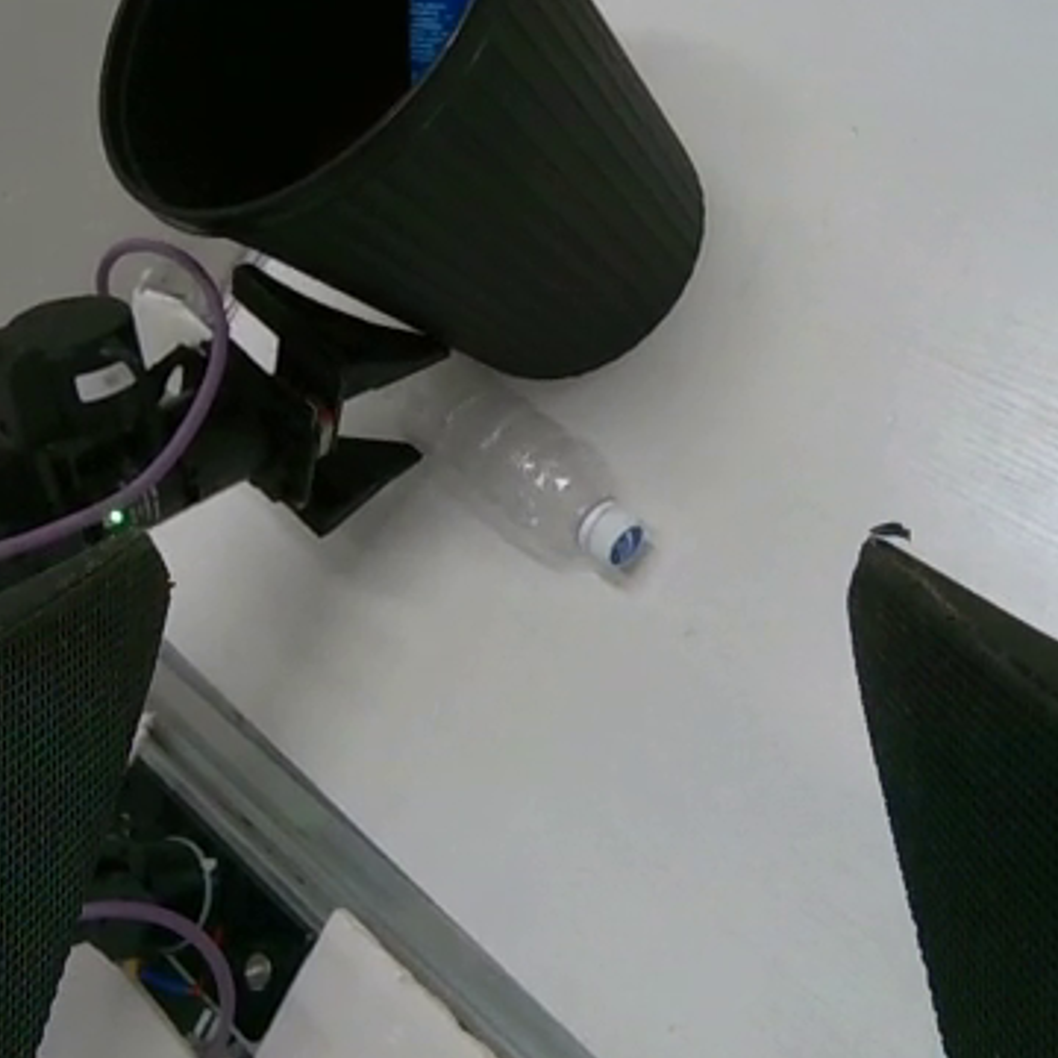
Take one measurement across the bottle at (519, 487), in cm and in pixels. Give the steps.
Actual size: about 7.3 cm
Opposite edges: (493, 524), (563, 426)
Size in the image = sqrt((563 - 493)^2 + (524 - 426)^2) = 120 px
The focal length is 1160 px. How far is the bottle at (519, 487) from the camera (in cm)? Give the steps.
Depth = focal length * actual size / size in the image = 1160 * 7.3 / 120 = 70.6 cm
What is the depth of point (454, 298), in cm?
58.0
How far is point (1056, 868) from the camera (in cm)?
8.7
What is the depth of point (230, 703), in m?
0.76
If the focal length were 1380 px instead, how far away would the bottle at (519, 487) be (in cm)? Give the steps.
Depth = focal length * actual size / size in the image = 1380 * 7.3 / 120 = 84.0 cm
